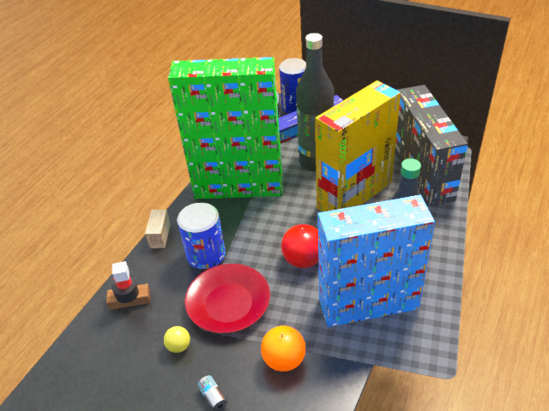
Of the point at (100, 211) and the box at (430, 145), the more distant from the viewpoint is the point at (100, 211).
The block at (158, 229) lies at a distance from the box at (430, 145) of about 54 centimeters.
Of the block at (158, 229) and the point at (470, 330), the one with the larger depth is the point at (470, 330).
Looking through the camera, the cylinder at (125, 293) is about 104 centimeters away.
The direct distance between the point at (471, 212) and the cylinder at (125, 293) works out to 150 centimeters.
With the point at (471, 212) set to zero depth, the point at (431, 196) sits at -99 centimeters.
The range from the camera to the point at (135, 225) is 223 centimeters.
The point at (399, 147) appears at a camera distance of 130 centimeters.
